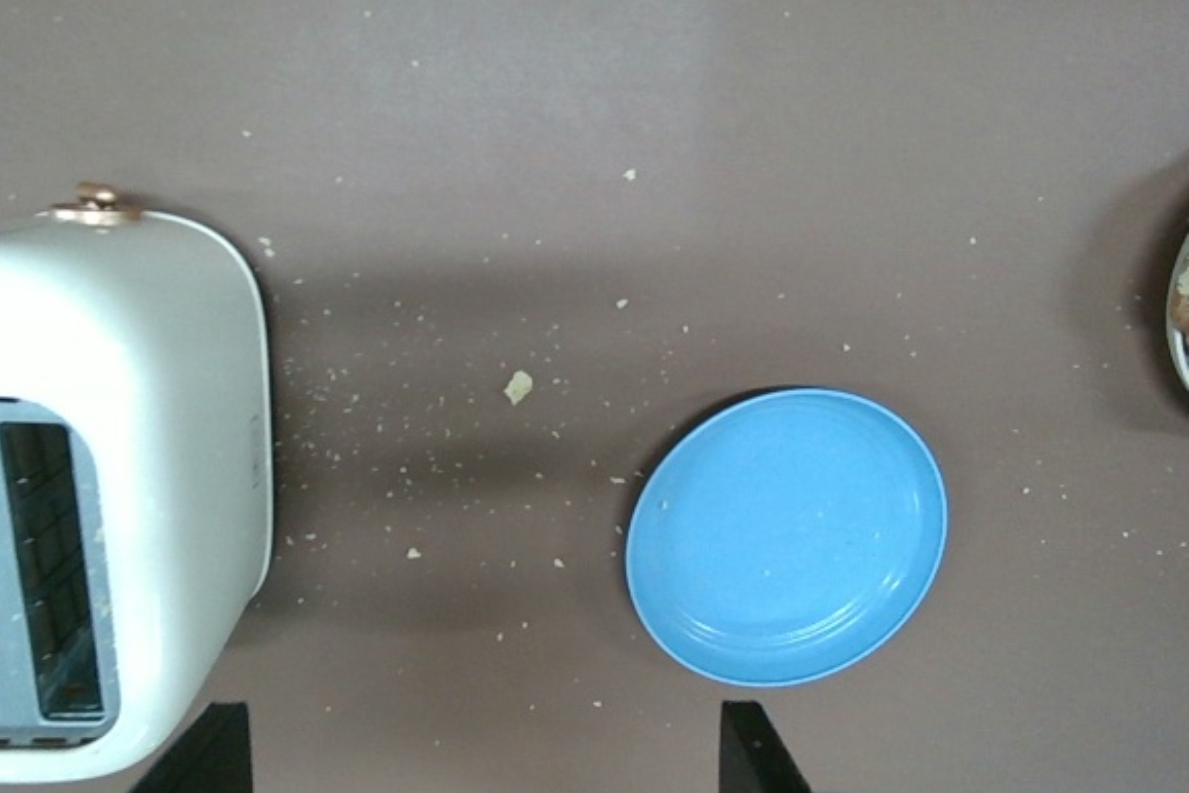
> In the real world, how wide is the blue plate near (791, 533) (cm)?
Approximately 20.1 centimetres
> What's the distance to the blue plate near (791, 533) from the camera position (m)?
Approximately 0.497 metres
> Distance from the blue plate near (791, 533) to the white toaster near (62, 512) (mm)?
Approximately 395 millimetres
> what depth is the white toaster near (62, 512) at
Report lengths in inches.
Approximately 12.9 inches
